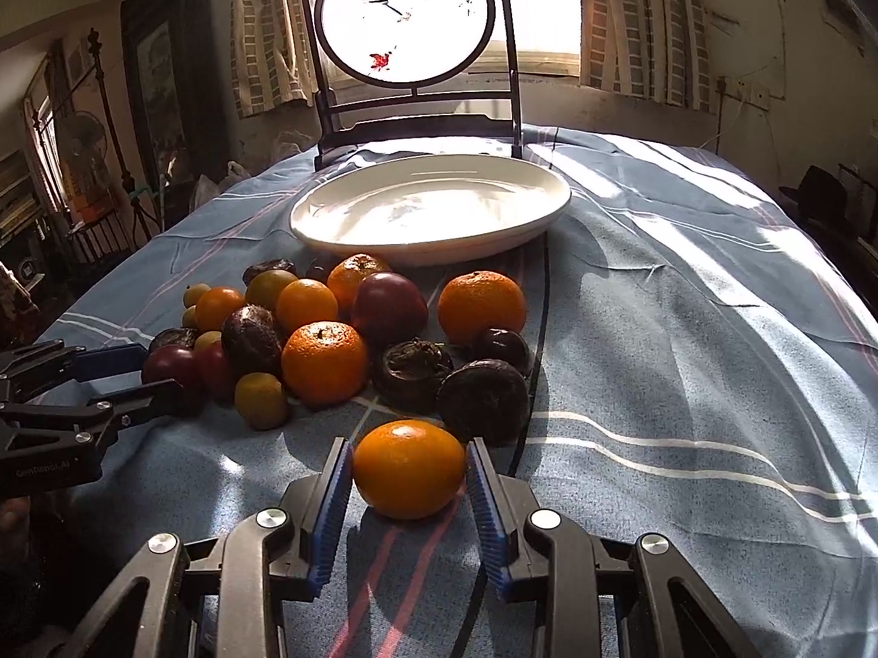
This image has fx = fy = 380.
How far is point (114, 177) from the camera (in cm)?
158.4
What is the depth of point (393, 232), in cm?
31.7
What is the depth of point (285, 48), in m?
0.964
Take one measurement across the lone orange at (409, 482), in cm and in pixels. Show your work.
Real size ≈ 3.3 cm
Endpoints: (409, 419), (409, 520)
Size in pixels = 520 - 419 = 101 px
